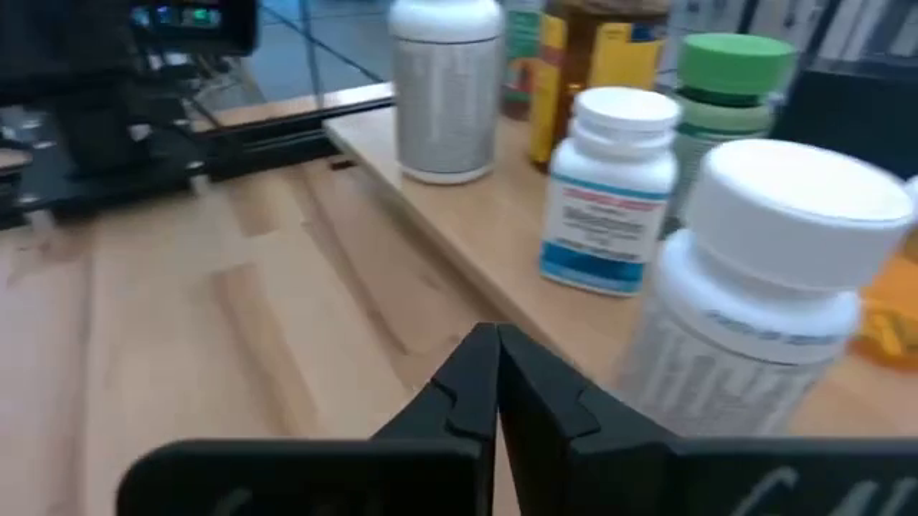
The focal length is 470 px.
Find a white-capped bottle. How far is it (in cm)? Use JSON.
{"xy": [448, 30], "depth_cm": 24.7}
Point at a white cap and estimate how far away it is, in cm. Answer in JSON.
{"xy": [798, 212], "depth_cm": 10.6}
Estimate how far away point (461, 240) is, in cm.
25.7
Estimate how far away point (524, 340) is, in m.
0.10
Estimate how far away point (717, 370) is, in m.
0.13
